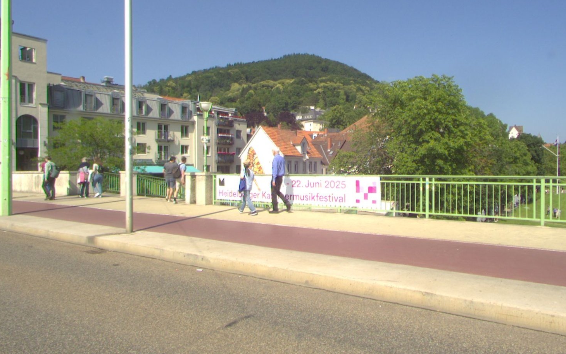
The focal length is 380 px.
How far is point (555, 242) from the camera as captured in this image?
20.9ft

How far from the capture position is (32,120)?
138ft

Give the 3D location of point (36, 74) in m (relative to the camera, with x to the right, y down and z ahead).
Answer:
(-25.84, -10.38, 41.70)

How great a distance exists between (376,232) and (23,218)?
30.9ft

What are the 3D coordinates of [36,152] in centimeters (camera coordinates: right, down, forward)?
(-2682, -254, 4355)

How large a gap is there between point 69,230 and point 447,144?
2653cm

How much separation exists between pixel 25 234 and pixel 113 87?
6210 cm

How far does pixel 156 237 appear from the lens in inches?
304

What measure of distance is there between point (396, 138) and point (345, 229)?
2445 centimetres

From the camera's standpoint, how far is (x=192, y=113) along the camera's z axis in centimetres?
5664

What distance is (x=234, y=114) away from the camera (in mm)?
61923

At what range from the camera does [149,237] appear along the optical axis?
25.3 feet

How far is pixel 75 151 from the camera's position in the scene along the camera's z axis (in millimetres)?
37788

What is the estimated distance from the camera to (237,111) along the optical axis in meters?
65.0

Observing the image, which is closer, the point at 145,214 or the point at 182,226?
the point at 182,226

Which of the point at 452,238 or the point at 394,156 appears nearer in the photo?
the point at 452,238

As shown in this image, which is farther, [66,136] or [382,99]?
[66,136]

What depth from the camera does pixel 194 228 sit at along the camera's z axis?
28.5 feet

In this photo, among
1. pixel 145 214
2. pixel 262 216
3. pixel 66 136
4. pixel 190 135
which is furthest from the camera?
pixel 190 135

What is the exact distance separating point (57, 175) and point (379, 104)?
2588 cm

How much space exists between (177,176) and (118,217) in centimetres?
374

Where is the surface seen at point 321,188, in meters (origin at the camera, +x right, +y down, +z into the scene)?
(1.14, 0.32, 10.98)

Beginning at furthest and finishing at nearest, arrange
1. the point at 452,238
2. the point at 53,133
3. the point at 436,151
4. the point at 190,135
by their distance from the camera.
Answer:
the point at 190,135 → the point at 53,133 → the point at 436,151 → the point at 452,238
